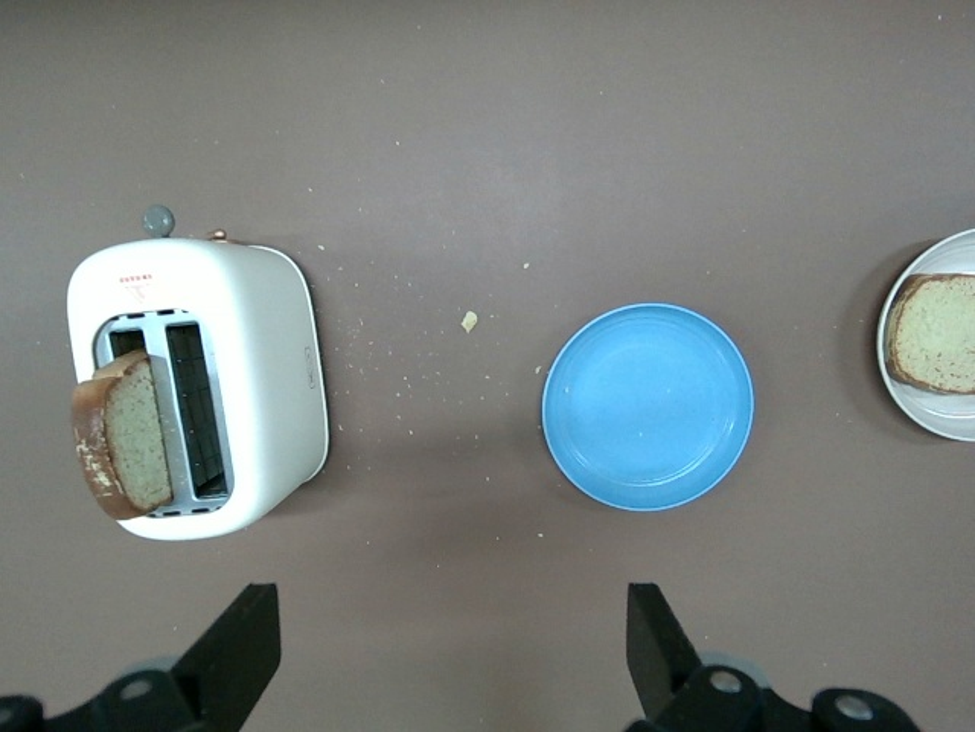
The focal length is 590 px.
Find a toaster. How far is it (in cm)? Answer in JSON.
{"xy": [218, 311], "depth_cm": 41.2}
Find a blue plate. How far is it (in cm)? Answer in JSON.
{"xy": [648, 400], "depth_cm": 57.0}
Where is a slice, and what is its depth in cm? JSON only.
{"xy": [119, 449], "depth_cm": 37.6}
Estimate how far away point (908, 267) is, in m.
0.530
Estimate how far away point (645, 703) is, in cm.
12.9
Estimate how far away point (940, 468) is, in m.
0.578
